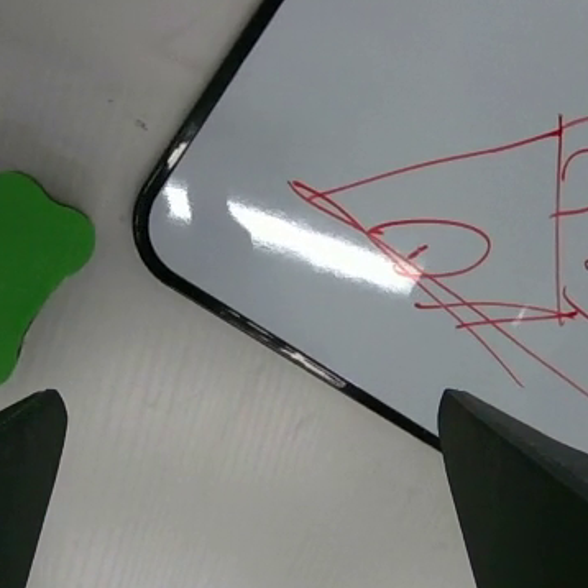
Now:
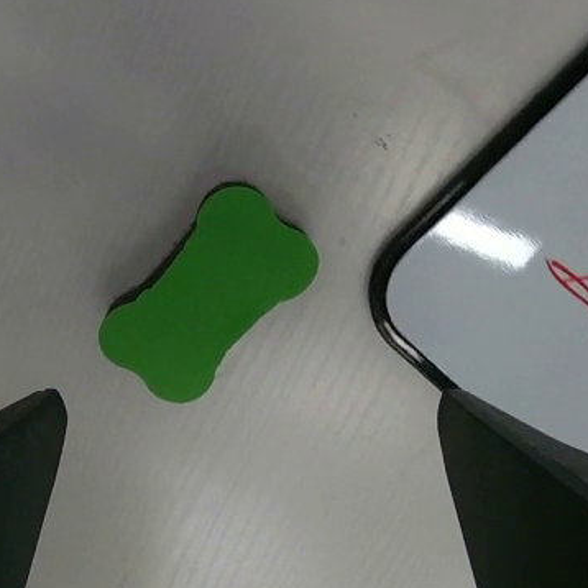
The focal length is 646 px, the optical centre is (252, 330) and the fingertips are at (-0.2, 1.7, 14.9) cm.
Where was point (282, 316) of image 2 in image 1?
[73, 289]
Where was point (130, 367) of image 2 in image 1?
out of view
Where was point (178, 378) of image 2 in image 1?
out of view
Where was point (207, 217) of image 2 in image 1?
out of view
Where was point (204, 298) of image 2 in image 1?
out of view
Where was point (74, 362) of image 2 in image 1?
out of view
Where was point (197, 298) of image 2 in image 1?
out of view
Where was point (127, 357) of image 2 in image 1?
out of view
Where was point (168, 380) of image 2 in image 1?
out of view
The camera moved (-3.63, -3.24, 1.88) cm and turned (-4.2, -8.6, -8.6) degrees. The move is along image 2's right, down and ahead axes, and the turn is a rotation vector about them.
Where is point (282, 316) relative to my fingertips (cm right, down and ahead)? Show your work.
Same point in image 1: (73, 289)
Lens distortion: small
Corrected for the turn = (73, 289) rotated by (4.2, 8.6, 8.6) degrees = (184, 224)
Parallax in x = 184 - 282 = -98 px
Pixels from centre = 184 - 252 = -68 px
Depth = (focal length * move right - pixels from centre * move ahead) / parallax = (646 * (-3.63) - (-68) * 1.88) / (-98) = (-2344.98 - (-127.84)) / (-98) = -2217.14 / (-98) = 22.6 cm
Right of the camera = (x - centre x) * depth / focal length = (282 - 252) * 22.6 / 646 = 1.0 cm
Down from the camera = (y - centre y) * depth / focal length = (316 - 330) * 22.6 / 646 = -0.5 cm
Offset = (right, down, depth) - fingertips = (1.0, -0.5, 22.6) - (-0.2, 1.7, 14.9) = (1.2, -2.2, 7.7) cm
Would the fingertips close on that exact spot? no
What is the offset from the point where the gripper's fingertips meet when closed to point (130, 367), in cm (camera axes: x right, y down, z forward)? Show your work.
Same point in image 1: out of view, so can't triangulate
Depth by eye: about 21.5 cm
Right of the camera = (x - centre x) * depth / focal length = (130 - 252) * 21.5 / 646 = -4.1 cm
Down from the camera = (y - centre y) * depth / focal length = (367 - 330) * 21.5 / 646 = 1.2 cm
Offset = (right, down, depth) - fingertips = (-4.1, 1.2, 21.5) - (-0.2, 1.7, 14.9) = (-3.9, -0.5, 6.6) cm
Would the fingertips close on that exact spot? no
